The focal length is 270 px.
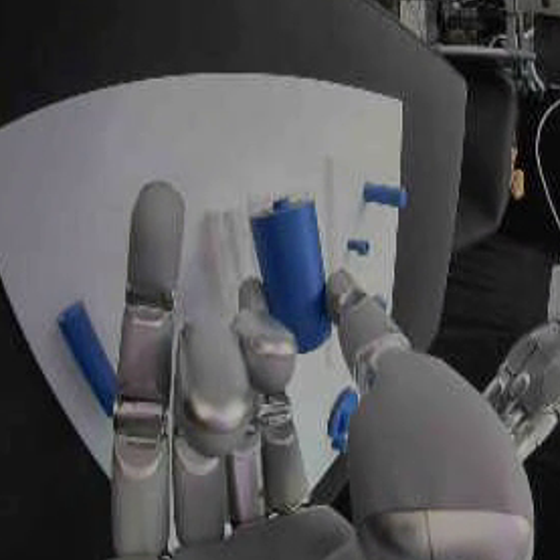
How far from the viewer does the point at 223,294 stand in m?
0.18

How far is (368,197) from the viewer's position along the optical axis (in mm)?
264

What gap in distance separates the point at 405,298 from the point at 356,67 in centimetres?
33.2

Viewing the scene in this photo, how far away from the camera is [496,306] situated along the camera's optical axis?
1.49 metres

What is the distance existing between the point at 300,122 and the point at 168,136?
0.329 ft

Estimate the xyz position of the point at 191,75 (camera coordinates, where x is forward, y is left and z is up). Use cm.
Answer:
(13.9, 5.1, 9.4)

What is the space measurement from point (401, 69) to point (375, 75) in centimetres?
7.2

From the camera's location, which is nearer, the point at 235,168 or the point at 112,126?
the point at 112,126

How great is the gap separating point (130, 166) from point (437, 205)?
54.2 cm

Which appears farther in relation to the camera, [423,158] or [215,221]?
[423,158]

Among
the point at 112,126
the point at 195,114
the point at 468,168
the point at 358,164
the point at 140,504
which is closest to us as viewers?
the point at 140,504

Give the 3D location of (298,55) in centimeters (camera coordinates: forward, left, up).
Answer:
(18.8, -1.0, 13.8)

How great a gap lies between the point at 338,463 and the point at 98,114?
448 millimetres

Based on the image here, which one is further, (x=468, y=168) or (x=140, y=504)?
(x=468, y=168)

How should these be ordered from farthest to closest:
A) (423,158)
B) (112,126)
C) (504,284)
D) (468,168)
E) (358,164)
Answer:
(504,284) → (468,168) → (423,158) → (358,164) → (112,126)

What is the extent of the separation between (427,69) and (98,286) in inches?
18.17

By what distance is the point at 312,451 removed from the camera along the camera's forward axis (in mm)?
302

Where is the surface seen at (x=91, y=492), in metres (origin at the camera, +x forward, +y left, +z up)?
(0.131, 0.128, -0.102)

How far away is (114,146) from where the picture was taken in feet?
0.39

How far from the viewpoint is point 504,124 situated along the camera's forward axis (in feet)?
3.18

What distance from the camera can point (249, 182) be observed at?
179 millimetres

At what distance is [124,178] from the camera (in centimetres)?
12.6

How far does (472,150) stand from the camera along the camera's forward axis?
1.11 metres
